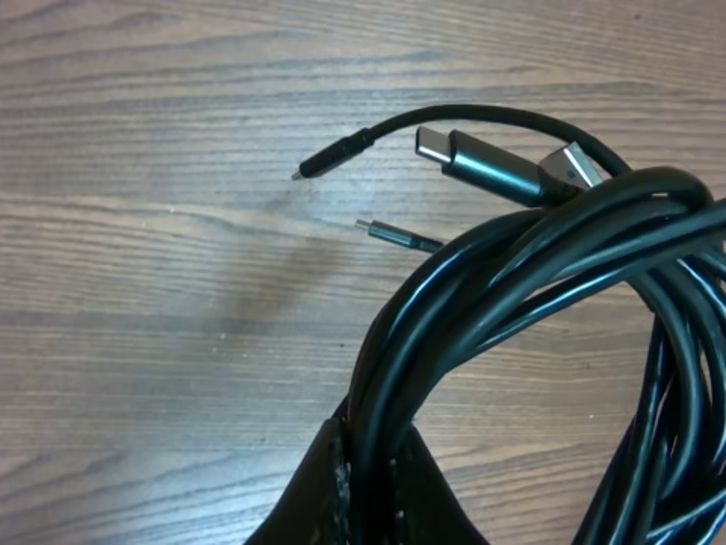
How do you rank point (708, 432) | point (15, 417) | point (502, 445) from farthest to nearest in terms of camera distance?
point (502, 445)
point (15, 417)
point (708, 432)

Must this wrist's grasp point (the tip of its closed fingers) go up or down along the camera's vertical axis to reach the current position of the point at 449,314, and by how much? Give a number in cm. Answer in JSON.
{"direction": "up", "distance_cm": 2.6}

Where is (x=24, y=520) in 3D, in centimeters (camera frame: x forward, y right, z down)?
(31.8, -21.6, 15.9)

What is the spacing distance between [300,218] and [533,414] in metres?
0.230

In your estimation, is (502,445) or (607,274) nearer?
(607,274)

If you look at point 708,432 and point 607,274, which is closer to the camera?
point 607,274

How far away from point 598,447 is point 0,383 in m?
0.427

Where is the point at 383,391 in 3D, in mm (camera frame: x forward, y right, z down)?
(90, 4, 22)

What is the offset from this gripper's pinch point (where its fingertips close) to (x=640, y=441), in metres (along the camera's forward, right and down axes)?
(0.025, 0.068, 0.008)

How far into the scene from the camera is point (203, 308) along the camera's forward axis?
1.073 feet

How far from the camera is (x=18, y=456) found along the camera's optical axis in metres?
0.314

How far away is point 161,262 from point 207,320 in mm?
48

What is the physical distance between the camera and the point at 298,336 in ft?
1.112

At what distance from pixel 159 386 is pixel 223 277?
83mm

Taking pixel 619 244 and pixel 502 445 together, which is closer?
pixel 619 244

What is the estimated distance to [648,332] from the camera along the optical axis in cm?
38.7

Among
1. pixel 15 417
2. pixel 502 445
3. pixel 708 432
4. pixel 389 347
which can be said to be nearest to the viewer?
pixel 389 347

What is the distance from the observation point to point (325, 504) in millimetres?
63

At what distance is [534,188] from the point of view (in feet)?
0.384

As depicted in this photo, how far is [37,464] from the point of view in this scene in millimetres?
316

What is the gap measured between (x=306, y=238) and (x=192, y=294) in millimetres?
83

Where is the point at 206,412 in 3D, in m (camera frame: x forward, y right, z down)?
(0.332, -0.105, 0.094)

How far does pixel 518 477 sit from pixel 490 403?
0.214 ft

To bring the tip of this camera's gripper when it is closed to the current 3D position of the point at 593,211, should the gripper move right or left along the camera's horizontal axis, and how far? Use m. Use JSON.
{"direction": "right", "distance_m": 0.044}

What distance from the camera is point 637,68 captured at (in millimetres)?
370

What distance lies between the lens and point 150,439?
0.327 m

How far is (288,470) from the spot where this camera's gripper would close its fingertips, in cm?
27.6
